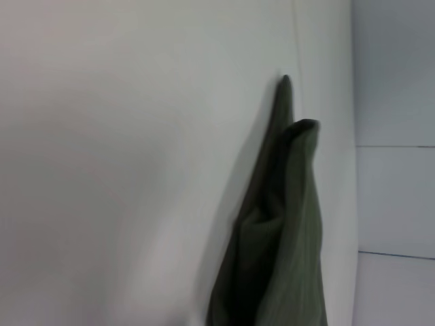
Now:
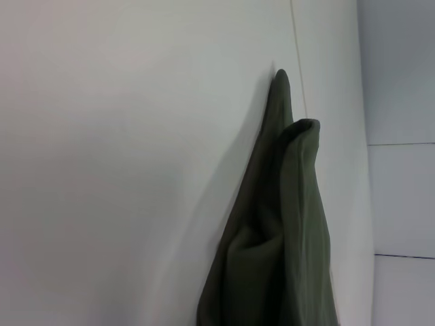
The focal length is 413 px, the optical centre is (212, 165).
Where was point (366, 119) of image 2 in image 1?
[356, 121]
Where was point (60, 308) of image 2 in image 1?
[138, 251]
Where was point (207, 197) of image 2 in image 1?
[228, 181]
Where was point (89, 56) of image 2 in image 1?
[159, 67]
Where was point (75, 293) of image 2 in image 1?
[146, 242]
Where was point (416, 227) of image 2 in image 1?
[398, 226]
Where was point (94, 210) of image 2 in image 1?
[158, 183]
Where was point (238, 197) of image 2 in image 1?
[251, 184]
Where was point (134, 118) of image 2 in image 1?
[183, 114]
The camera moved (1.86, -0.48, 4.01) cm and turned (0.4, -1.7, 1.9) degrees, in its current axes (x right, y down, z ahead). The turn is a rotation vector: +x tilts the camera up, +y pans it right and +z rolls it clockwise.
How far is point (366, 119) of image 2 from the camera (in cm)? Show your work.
Match in image 1: (356, 121)
Lens distortion: small
Without the rotation = (356, 121) rotated by (-0.4, 1.7, -1.9) degrees = (368, 118)
Disparity in x = 368 - 366 = 2 px, too small to triangulate
Estimated depth ~ 100.9 cm
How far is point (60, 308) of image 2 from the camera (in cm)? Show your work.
Match in image 1: (138, 251)
Lens distortion: small
Without the rotation = (138, 251) rotated by (-0.4, 1.7, -1.9) degrees = (153, 256)
Disparity in x = 153 - 60 = 93 px
Pixels from centre = 153 - 212 = -59 px
Depth = (focal length * move right - pixels from centre * move ahead) / disparity = (413 * 1.86 - (-59) * 4.01) / 93 = (768.18 - (-236.59)) / 93 = 1004.77 / 93 = 10.8 cm
